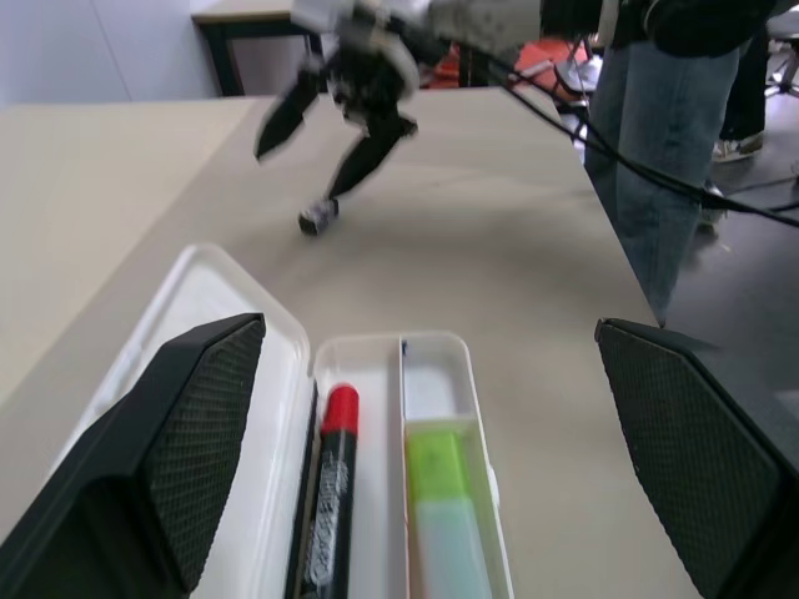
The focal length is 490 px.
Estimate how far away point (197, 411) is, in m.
0.070
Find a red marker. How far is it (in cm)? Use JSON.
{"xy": [326, 579], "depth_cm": 17.8}
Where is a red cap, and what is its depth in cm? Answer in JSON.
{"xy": [342, 402], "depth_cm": 24.6}
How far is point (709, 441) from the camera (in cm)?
6.7
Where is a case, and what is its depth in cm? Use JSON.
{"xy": [412, 379], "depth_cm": 27.1}
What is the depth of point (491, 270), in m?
0.349
